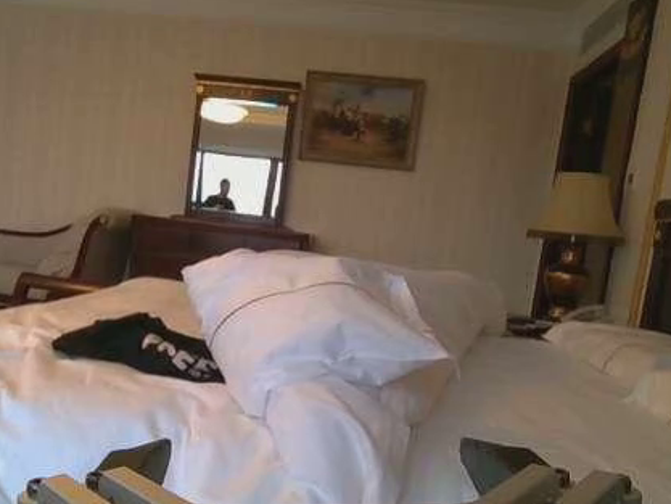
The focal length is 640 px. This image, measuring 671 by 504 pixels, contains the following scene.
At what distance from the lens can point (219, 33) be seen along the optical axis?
14.444 feet

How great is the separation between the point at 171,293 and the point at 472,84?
295.3 cm

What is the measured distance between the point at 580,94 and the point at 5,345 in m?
3.927

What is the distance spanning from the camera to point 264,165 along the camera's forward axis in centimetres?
440.5

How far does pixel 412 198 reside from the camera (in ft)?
14.452

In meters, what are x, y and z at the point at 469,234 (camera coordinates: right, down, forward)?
(0.894, -0.113, 4.399)

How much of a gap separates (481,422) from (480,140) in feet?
11.174

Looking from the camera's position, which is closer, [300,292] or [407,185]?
[300,292]

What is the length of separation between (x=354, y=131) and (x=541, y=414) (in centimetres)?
327.6

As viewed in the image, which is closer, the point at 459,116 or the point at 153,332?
the point at 153,332

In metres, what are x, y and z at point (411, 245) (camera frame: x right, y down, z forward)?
(0.509, -0.038, 4.412)

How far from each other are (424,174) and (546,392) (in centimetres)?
294.8

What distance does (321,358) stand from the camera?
934mm

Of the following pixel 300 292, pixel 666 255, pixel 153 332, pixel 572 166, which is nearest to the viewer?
pixel 300 292

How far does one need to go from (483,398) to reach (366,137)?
316.7cm

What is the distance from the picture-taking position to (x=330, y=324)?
3.073 ft

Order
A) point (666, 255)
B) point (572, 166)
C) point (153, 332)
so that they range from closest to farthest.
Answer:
1. point (153, 332)
2. point (666, 255)
3. point (572, 166)

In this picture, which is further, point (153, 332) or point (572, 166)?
point (572, 166)

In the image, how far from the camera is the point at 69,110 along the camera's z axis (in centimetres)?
443.8

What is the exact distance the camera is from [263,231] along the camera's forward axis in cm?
397.0

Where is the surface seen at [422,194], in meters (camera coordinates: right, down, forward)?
(0.579, -0.385, 4.404)

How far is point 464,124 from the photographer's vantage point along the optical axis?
438.4 centimetres

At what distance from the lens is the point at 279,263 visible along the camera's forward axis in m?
1.102
